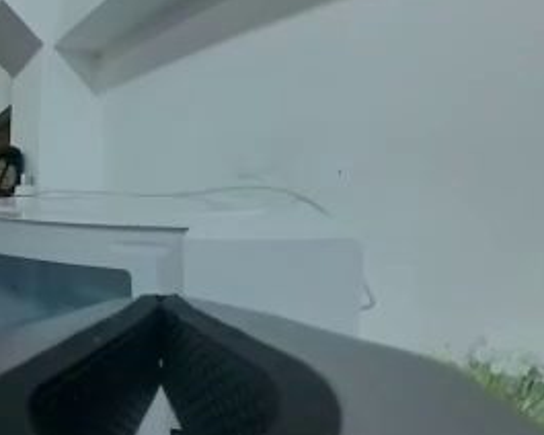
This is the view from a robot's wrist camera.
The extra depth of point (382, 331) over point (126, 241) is 32.1 cm.
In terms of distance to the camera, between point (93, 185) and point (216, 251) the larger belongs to point (93, 185).
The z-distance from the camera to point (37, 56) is 69.8 cm.
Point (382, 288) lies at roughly 50.6 cm from the camera.
